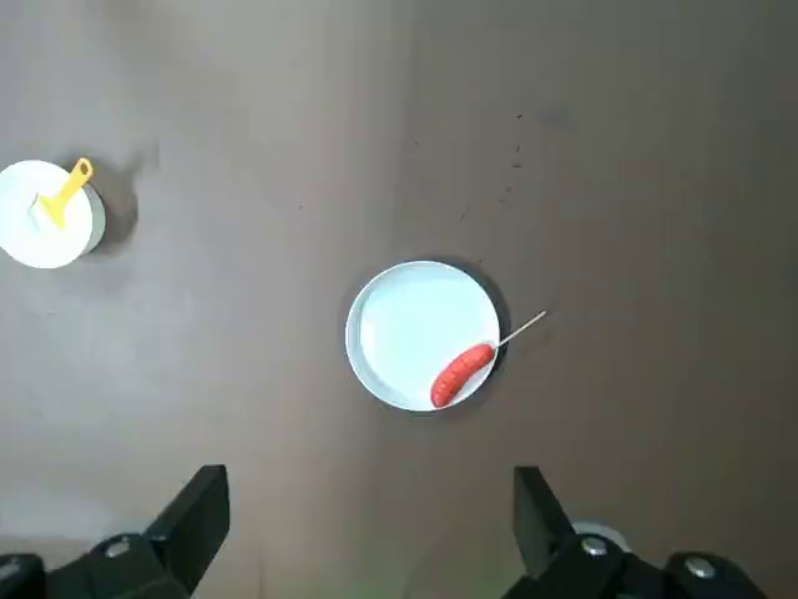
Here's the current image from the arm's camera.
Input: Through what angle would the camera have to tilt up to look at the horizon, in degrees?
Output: 81
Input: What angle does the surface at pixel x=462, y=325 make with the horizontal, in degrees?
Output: 2
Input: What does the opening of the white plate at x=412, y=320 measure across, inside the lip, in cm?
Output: 17
